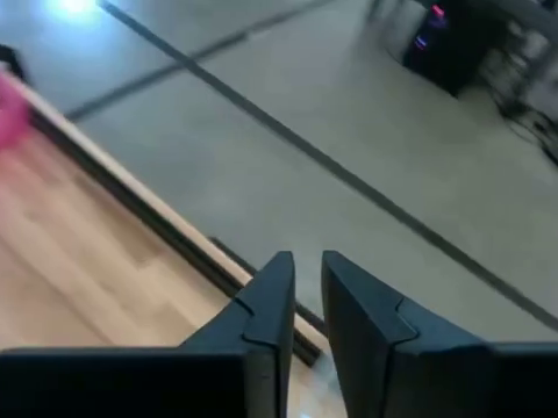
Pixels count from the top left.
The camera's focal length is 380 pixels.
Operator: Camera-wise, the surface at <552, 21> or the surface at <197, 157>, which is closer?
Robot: Going with the surface at <197, 157>.
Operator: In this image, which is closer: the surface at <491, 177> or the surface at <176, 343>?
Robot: The surface at <176, 343> is the nearer one.
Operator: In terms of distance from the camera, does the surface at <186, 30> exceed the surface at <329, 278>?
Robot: yes
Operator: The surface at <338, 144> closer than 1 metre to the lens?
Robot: no
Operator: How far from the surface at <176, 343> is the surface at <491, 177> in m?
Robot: 2.12 metres or so.
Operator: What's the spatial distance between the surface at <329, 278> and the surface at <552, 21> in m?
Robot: My estimate is 2.75 metres.
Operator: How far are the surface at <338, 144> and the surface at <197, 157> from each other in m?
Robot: Around 0.74 metres.
